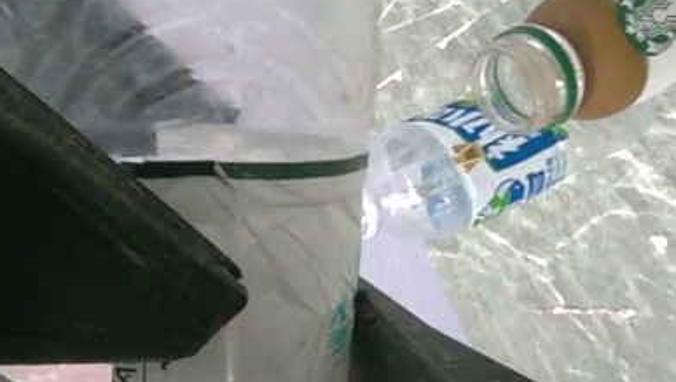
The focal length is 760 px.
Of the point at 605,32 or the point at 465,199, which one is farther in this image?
the point at 465,199

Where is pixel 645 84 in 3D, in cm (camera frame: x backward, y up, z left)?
(-30.2, 3.9, -11.0)

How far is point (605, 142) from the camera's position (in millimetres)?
495

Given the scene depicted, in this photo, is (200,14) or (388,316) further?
(388,316)

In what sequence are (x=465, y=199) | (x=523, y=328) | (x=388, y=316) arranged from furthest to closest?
1. (x=523, y=328)
2. (x=465, y=199)
3. (x=388, y=316)

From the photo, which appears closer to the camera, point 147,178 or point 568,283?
point 147,178

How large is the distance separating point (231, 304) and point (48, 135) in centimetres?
2.6

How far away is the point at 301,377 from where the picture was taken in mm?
96

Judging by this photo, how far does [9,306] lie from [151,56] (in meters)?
0.033

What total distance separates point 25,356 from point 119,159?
0.081ft

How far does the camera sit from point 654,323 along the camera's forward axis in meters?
0.540

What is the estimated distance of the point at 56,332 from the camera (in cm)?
7.8

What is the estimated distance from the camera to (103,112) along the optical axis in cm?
8.5

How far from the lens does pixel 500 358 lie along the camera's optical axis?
0.715m

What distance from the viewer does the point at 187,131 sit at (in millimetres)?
86

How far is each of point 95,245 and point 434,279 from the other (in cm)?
69.1

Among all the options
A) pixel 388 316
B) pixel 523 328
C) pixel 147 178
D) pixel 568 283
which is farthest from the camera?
pixel 523 328

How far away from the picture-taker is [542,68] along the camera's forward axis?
293 mm

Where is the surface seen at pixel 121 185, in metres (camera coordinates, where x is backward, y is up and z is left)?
(-0.076, 0.001, 0.023)

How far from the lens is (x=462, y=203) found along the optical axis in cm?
40.6

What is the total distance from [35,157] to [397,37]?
59.1cm

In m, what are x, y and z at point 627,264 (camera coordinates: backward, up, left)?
(-0.536, -0.048, -0.184)

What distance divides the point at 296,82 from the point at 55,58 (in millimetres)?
29
